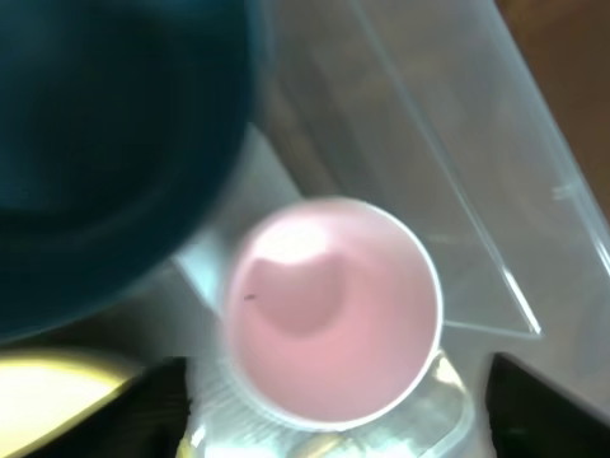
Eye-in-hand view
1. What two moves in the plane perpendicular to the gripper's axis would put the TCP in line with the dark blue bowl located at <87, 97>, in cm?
left by 10.4 centimeters / up by 4.6 centimeters
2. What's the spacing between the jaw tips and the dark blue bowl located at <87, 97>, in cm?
roughly 16.0 centimeters
